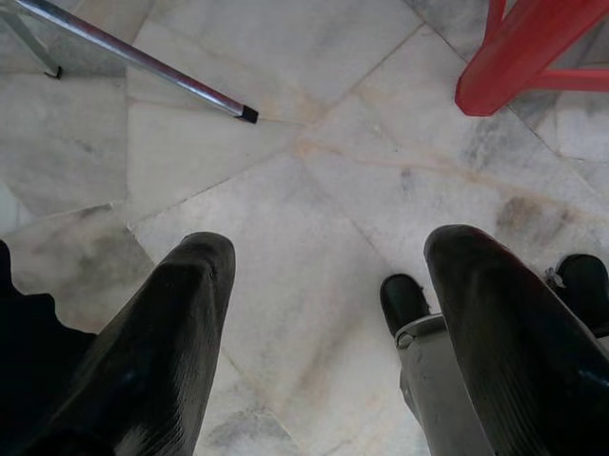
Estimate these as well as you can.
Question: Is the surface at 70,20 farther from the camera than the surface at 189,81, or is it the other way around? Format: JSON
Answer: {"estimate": "surface at 189,81"}

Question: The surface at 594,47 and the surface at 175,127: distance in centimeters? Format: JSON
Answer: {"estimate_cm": 70.1}

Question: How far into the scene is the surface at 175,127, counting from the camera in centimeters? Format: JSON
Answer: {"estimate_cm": 69.1}

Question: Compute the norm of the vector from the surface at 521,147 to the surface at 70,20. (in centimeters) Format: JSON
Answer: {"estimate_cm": 65.0}

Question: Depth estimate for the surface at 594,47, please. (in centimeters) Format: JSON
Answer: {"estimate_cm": 61.5}

